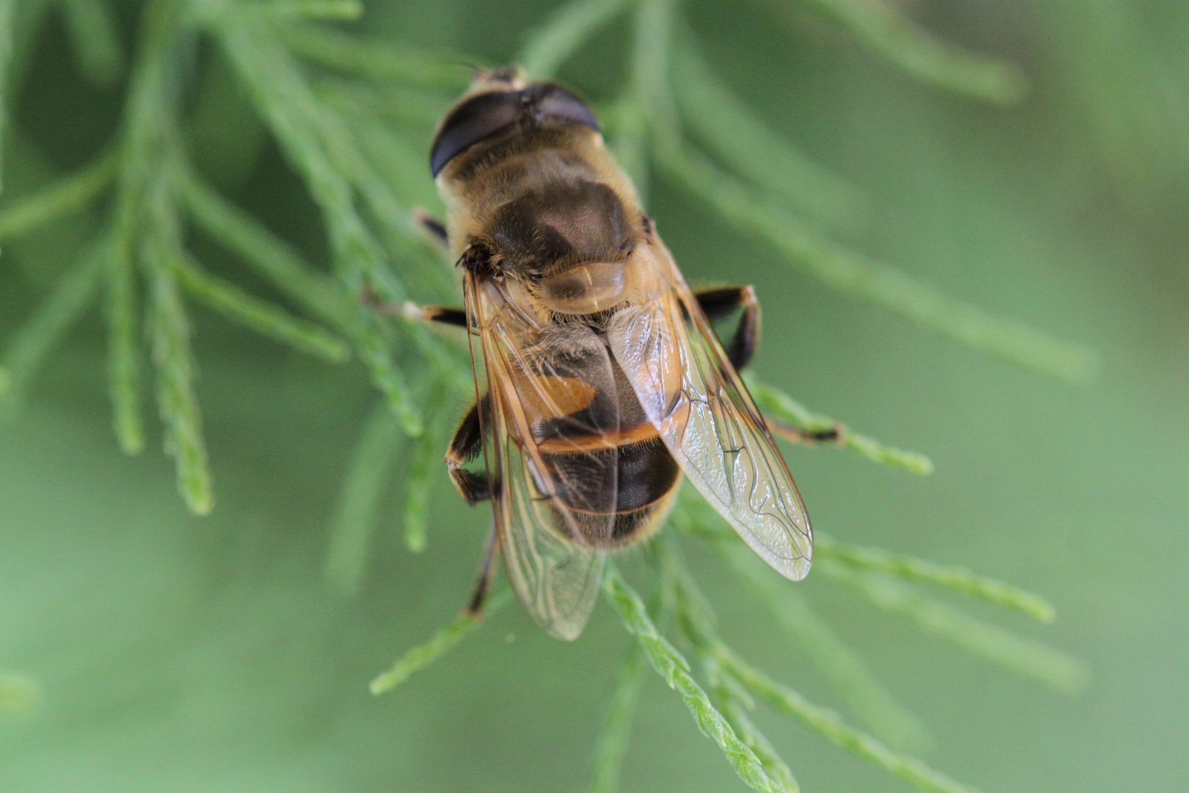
I need the width of the thin green stem at pixel (872, 274).
Answer: 0.1 centimeters
How long is the bee in actual size?
Answer: 1.3 centimeters
Actual length of the thin green stem at pixel (872, 274), please.
Answer: 1.4 centimeters
